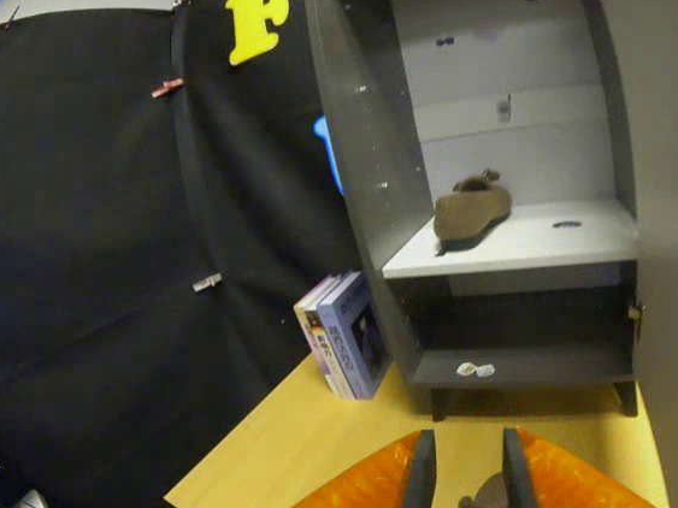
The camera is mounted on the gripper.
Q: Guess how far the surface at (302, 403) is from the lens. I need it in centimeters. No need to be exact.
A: Roughly 78 cm from the viewpoint.
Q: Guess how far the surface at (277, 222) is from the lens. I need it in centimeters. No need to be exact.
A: Roughly 98 cm from the viewpoint.
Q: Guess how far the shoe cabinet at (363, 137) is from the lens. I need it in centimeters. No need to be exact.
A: Roughly 51 cm from the viewpoint.
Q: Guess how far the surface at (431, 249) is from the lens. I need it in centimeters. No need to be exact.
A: Roughly 54 cm from the viewpoint.
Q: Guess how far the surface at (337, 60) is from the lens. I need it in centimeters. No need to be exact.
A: Roughly 45 cm from the viewpoint.
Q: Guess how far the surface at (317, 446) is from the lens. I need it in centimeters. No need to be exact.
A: Roughly 64 cm from the viewpoint.
